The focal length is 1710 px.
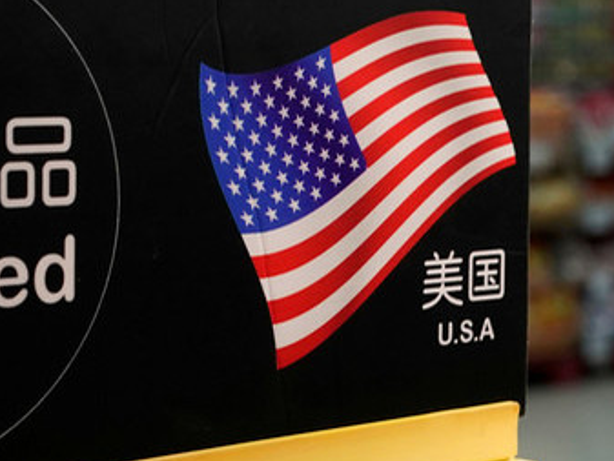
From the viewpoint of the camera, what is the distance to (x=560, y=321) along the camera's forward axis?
944 centimetres

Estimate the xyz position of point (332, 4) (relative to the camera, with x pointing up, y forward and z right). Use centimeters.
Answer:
(18, 140, 2)

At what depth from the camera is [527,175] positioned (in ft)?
5.06

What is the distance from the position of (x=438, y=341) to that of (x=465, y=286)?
55 millimetres

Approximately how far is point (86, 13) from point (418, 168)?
1.11ft

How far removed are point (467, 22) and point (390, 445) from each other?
1.21ft

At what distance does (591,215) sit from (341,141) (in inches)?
334

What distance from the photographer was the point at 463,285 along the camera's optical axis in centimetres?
149

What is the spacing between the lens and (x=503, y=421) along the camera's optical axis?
1523 millimetres

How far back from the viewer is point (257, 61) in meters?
1.36

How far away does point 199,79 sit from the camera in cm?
133

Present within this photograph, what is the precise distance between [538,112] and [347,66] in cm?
801

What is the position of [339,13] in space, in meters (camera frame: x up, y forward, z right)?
(0.18, 1.40, 0.03)

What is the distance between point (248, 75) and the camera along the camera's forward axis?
135 centimetres

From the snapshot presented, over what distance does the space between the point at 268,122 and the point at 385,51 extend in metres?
0.13

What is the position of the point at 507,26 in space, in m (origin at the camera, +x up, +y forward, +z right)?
(0.18, 1.51, 0.18)

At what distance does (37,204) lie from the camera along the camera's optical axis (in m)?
1.25

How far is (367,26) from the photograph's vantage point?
1.42 metres
